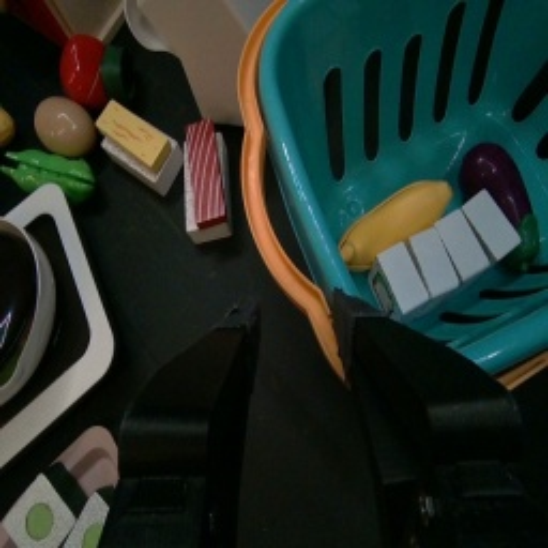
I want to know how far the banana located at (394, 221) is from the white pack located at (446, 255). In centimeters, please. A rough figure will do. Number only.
4
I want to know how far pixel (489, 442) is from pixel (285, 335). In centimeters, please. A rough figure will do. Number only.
21
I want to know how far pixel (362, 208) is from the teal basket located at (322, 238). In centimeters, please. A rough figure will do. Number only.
15
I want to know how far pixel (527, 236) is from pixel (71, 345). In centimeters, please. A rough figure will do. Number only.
36
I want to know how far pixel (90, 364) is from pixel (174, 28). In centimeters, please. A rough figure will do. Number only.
21
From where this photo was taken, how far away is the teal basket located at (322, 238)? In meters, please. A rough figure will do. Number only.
0.15
